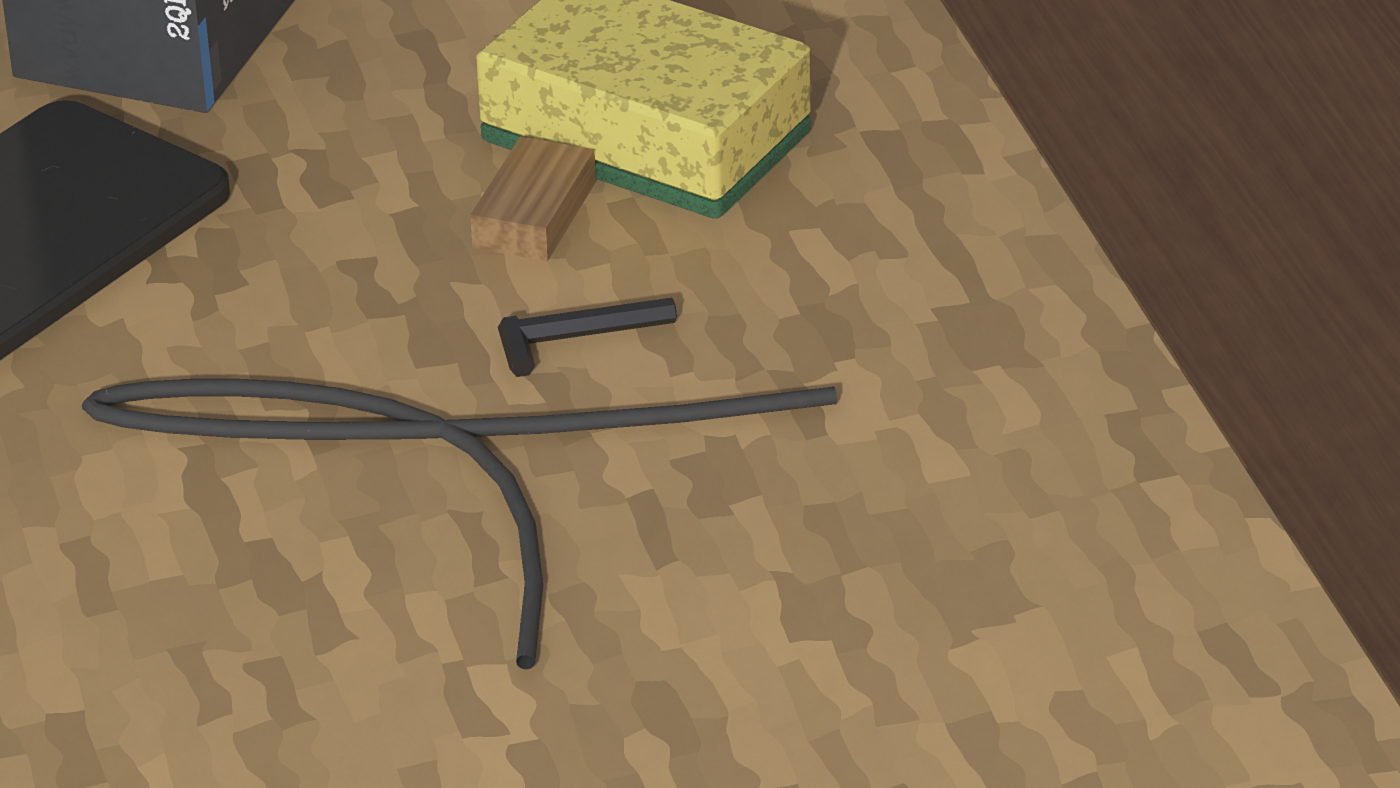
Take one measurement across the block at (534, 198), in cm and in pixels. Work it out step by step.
Real size ≈ 2.7 cm
Edges: (495, 175), (571, 221)
Apparent size = sqrt((571 - 495)^2 + (221 - 175)^2) = 89 px
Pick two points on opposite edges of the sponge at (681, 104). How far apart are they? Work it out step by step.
Real size ≈ 9.7 cm
Edges: (492, 42), (797, 143)
Apparent size = sqrt((797 - 492)^2 + (143 - 42)^2) = 321 px
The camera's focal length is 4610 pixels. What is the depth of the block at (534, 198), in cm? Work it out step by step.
Distance = focal length * real size / apparent size = 4610 * 2.7 / 89 = 139.9 cm
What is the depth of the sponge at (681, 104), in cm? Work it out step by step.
Distance = focal length * real size / apparent size = 4610 * 9.7 / 321 = 139.3 cm
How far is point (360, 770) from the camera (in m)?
1.18
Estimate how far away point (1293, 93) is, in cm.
291.2
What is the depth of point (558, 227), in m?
1.36
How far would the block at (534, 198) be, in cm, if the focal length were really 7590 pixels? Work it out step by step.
Distance = focal length * real size / apparent size = 7590 * 2.7 / 89 = 230.3 cm
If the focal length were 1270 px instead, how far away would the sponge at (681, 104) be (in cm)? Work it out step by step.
Distance = focal length * real size / apparent size = 1270 * 9.7 / 321 = 38.4 cm
